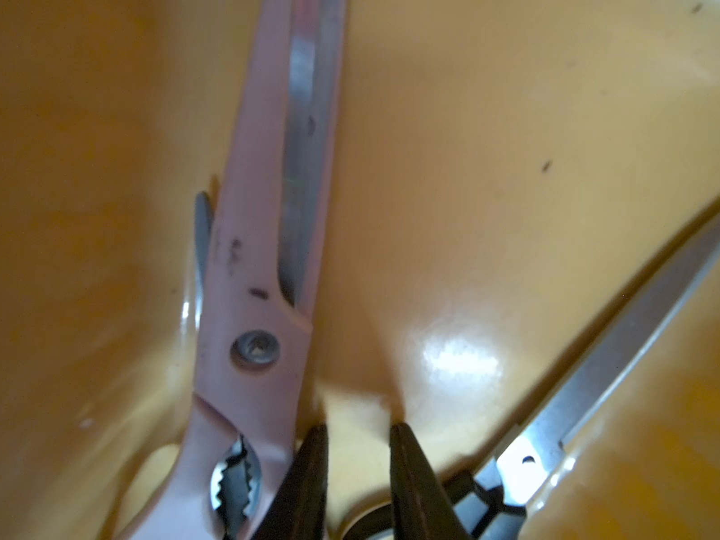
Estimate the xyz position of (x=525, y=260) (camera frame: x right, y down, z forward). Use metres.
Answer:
(0.042, -0.002, 0.077)

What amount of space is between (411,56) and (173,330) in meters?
0.088

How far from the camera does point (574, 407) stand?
91 mm

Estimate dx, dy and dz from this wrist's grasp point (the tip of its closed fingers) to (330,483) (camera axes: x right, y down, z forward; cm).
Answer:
(-1.0, 2.0, 1.1)

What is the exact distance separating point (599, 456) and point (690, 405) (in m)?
0.029

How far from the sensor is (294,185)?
69 mm

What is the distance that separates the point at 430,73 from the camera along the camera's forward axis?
64 millimetres

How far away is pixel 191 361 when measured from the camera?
89 mm

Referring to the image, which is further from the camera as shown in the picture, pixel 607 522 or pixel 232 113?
pixel 607 522

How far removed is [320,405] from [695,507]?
99mm

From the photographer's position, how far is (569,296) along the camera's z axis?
8.0 centimetres

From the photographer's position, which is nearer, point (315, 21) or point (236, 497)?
point (315, 21)

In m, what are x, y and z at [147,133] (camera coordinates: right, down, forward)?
(-0.045, -0.027, 0.064)

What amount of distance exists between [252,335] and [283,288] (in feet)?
0.042

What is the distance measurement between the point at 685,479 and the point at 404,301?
0.275 ft

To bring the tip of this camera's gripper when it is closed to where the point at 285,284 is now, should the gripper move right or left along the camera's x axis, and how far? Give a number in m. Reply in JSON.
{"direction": "left", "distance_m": 0.018}

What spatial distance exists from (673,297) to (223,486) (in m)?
0.128

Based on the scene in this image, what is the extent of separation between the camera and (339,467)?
104mm

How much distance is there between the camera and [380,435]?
9.9 centimetres

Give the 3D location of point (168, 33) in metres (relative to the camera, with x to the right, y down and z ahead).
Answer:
(-0.038, -0.044, 0.060)

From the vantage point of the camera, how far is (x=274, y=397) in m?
0.077

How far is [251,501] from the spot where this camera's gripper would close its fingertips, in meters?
0.034

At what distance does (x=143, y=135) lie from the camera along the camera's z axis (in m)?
0.064

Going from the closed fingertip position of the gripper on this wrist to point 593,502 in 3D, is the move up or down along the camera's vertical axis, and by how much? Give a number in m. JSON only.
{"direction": "down", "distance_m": 0.019}
